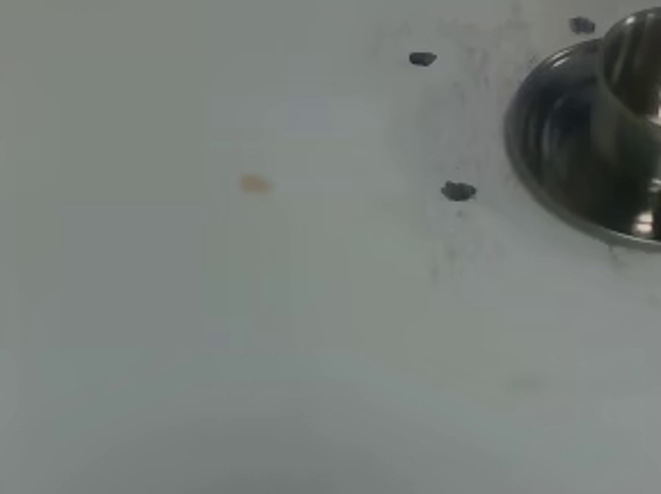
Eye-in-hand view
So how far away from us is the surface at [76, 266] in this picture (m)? 0.445 m
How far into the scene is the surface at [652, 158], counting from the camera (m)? 0.456 m
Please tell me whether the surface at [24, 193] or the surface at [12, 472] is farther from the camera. The surface at [24, 193]
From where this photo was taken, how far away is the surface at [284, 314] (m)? 0.440 m
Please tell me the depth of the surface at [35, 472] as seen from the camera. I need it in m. 0.399 m
